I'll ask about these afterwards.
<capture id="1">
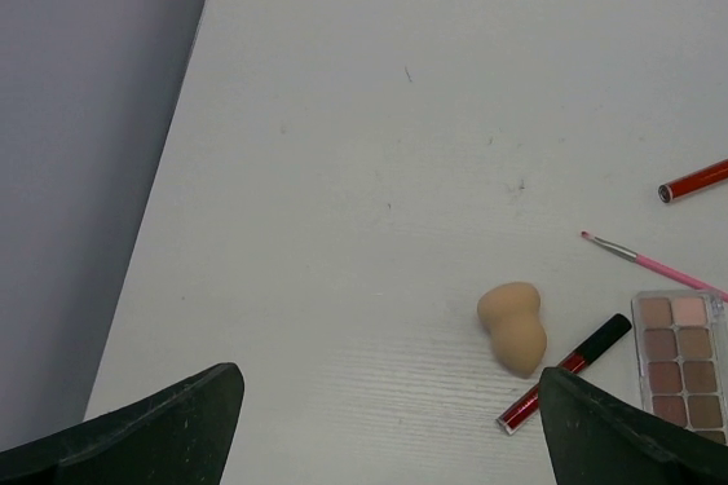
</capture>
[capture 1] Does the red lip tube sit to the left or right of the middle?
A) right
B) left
A) right
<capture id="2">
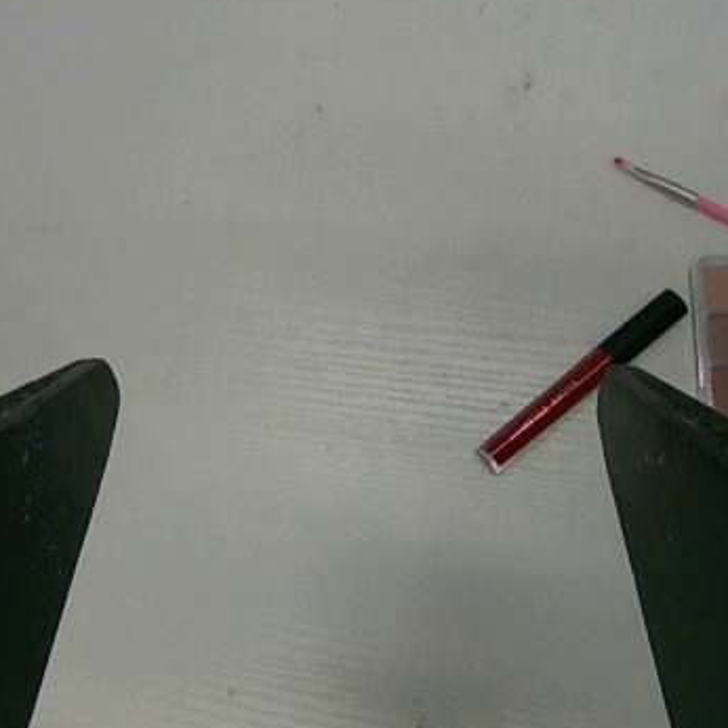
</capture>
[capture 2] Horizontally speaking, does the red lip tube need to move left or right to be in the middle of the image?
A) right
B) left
B) left
